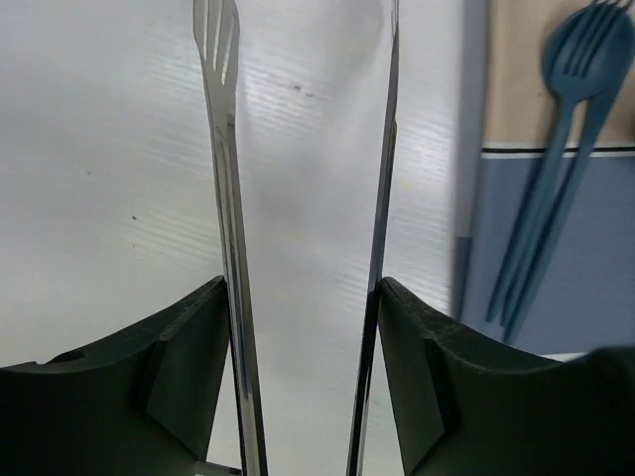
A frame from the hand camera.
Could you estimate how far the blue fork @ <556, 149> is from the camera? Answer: about 20.8 cm
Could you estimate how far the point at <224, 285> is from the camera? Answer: about 14.5 cm
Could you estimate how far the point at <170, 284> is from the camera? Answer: about 22.4 cm
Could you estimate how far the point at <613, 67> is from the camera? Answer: about 19.8 cm
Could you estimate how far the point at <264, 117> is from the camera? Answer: about 20.6 cm
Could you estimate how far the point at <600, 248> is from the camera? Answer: about 22.8 cm
